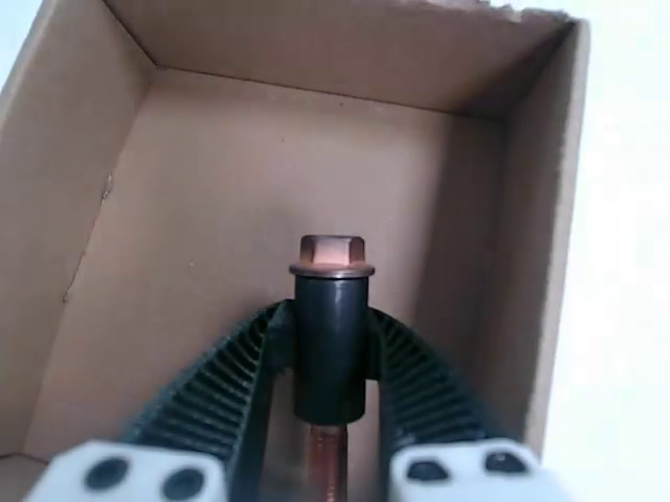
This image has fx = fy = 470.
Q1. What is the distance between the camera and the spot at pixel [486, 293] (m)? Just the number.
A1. 0.148

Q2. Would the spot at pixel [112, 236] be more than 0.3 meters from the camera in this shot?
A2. no

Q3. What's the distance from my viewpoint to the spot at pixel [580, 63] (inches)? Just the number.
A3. 4.6

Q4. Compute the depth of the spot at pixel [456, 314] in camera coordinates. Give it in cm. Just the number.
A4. 15.3

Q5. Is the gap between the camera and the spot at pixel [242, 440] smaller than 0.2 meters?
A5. yes

